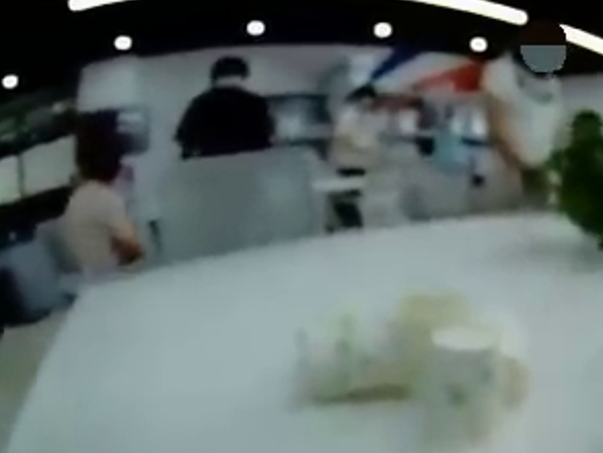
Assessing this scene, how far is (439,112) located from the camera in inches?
195.64

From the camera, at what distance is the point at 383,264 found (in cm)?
85.7

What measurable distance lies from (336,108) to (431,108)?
3.759ft

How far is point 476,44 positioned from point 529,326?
6.008 m

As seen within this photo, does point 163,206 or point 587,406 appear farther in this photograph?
point 163,206

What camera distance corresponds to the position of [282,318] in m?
0.625

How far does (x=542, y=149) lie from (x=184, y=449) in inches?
60.80

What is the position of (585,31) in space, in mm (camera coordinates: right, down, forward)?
(3148, -2671, 4268)

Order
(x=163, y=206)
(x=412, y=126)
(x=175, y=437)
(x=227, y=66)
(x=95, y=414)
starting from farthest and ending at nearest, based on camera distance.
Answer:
(x=412, y=126)
(x=227, y=66)
(x=163, y=206)
(x=95, y=414)
(x=175, y=437)

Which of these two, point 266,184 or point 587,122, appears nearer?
point 587,122

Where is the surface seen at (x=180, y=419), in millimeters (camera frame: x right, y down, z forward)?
(-129, 175, 394)

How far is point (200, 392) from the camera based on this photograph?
440mm

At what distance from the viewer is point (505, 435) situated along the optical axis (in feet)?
0.953

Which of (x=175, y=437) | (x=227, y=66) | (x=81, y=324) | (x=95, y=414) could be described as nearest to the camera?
(x=175, y=437)

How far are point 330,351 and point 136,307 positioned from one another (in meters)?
0.540

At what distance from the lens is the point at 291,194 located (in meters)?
1.224

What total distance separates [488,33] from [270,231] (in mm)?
5655

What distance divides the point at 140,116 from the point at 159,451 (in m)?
2.992

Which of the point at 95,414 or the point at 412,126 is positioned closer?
the point at 95,414

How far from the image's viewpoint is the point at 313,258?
96.7cm

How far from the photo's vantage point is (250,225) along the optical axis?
118.2cm

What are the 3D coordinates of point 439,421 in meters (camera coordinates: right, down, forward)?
(0.103, 0.150, 0.303)

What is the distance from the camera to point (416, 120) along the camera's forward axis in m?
4.937
